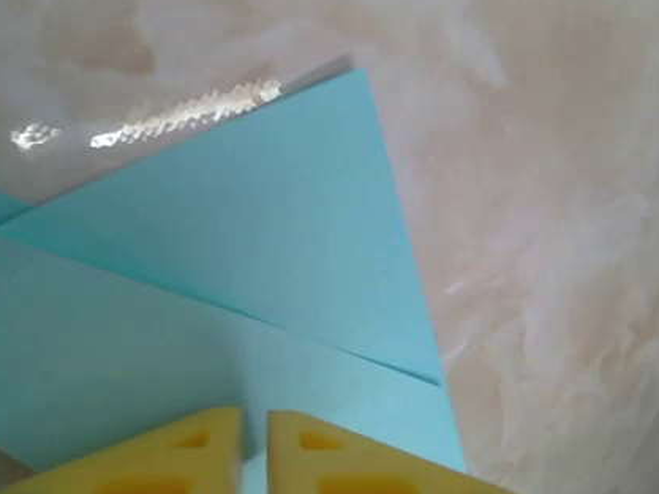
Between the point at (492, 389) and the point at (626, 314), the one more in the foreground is the point at (492, 389).
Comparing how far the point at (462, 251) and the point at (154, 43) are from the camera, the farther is the point at (462, 251).
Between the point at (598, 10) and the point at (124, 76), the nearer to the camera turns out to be the point at (124, 76).
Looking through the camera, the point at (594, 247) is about 0.147m away.
